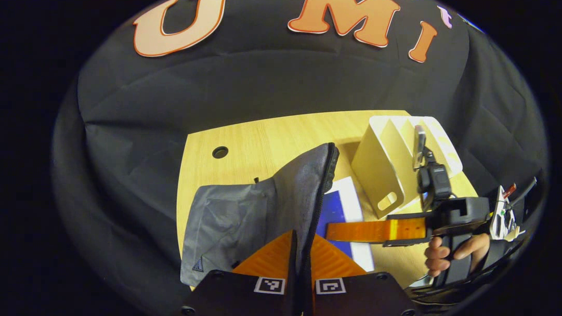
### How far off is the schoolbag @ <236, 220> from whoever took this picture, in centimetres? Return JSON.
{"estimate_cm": 32.8}

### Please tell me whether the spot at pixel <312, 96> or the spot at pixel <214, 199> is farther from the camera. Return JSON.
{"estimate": "spot at pixel <312, 96>"}

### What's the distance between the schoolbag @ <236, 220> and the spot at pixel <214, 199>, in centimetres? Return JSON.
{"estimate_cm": 8.2}

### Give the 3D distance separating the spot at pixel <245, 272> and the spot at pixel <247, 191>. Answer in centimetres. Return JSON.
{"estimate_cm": 31.1}

